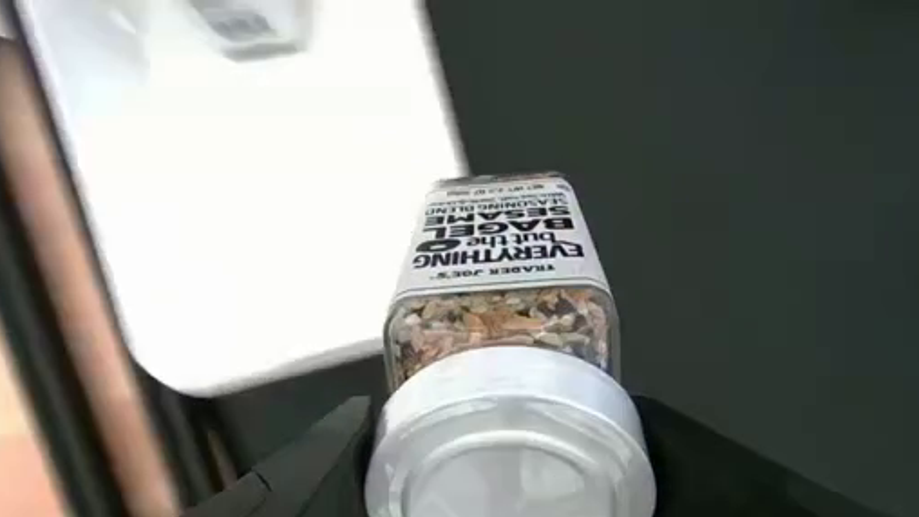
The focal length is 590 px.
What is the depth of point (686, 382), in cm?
29.9
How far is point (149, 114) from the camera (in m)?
0.221
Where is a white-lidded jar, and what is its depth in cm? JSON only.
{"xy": [514, 488], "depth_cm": 8.9}
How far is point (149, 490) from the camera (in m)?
0.301
